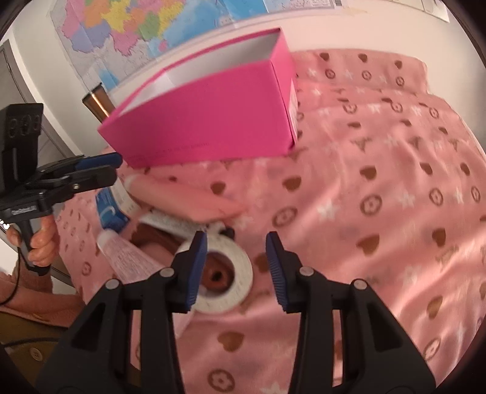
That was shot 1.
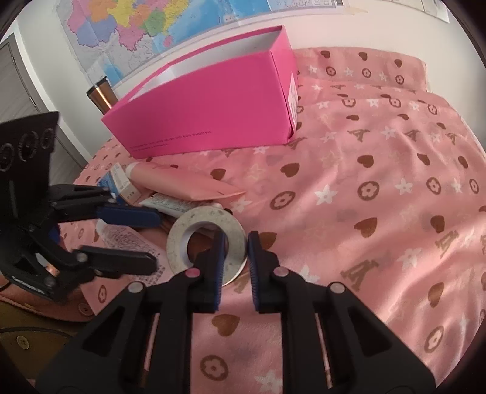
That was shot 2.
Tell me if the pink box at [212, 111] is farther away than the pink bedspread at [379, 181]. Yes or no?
Yes.

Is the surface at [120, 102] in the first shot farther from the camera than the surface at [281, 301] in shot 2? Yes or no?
Yes.

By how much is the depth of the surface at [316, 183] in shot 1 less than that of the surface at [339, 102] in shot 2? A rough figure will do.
5 centimetres.

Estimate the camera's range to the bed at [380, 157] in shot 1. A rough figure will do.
14 centimetres.

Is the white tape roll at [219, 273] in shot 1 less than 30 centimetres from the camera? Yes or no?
Yes.

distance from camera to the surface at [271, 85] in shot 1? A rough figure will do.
13 centimetres.

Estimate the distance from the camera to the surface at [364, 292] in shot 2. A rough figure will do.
8 centimetres.

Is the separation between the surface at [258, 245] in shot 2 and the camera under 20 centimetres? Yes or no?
Yes.

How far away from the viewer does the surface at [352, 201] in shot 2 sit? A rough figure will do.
13 centimetres.

